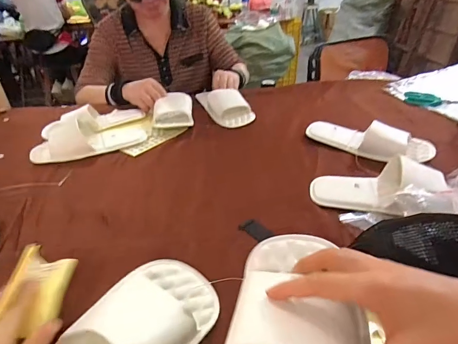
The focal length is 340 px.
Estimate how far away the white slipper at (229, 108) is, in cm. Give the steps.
Opposite edges: (195, 96), (255, 118)
Real size across the view ≈ 16.1 cm
Size in pixels = √((255 - 195)² + (118 - 96)²) = 64 px
Depth = focal length · real size / size in pixels = 340 · 16.1 / 64 = 85.5 cm
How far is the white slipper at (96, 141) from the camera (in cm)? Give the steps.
Opposite edges: (29, 158), (147, 132)
Real size across the view ≈ 25.4 cm
Size in pixels = √((147 - 29)² + (158 - 132)²) = 121 px
Depth = focal length · real size / size in pixels = 340 · 25.4 / 121 = 71.4 cm
